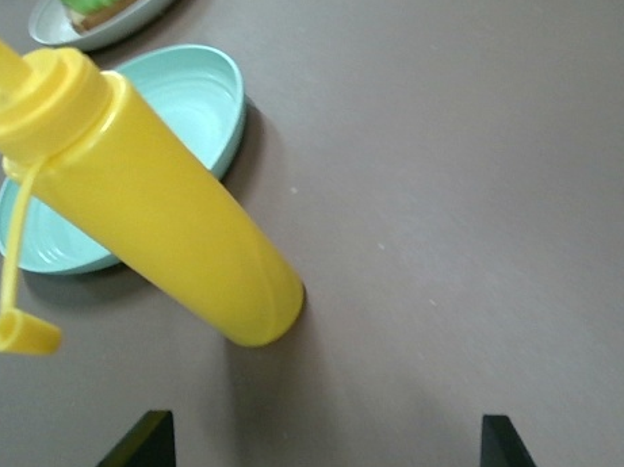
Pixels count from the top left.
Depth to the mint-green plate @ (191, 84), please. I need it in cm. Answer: 40.0 centimetres
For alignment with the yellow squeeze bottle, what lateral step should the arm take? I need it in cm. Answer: 7.4 centimetres left
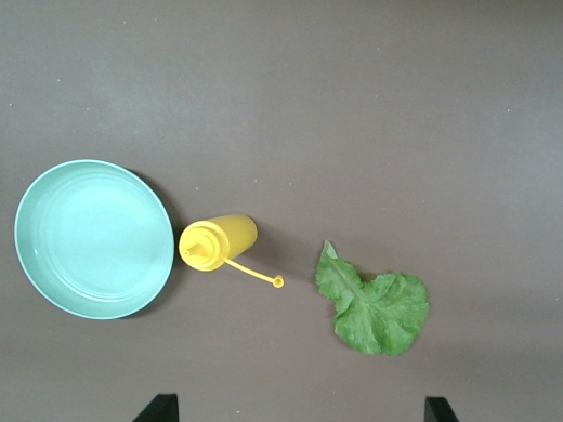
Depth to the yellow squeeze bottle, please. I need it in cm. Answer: 38.1 centimetres
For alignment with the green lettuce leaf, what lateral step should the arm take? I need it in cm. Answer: 8.0 centimetres right
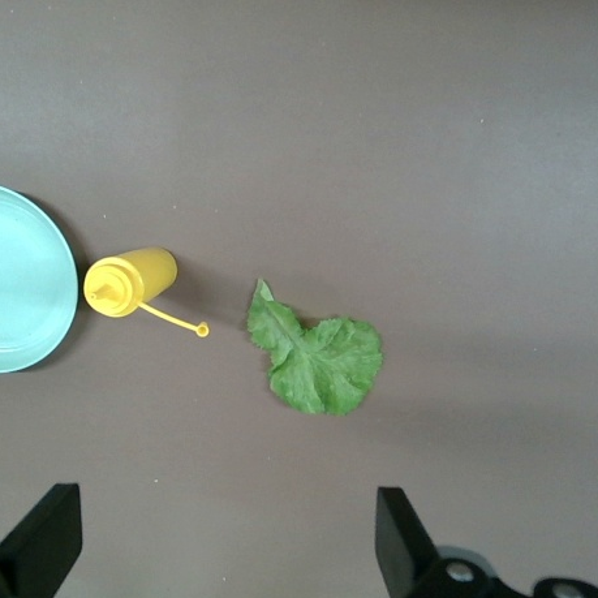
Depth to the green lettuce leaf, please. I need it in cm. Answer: 53.9 centimetres
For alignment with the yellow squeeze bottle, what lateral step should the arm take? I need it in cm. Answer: 9.9 centimetres left
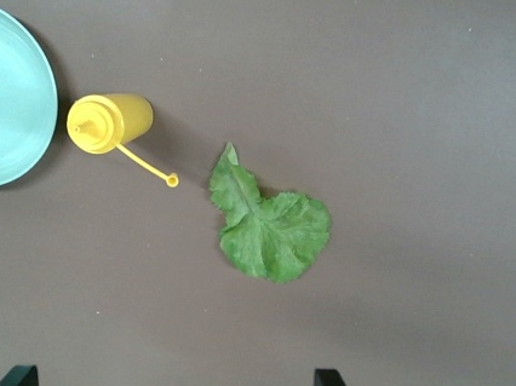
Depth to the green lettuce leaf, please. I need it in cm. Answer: 53.1 centimetres
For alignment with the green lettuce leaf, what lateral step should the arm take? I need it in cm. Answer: 8.3 centimetres right
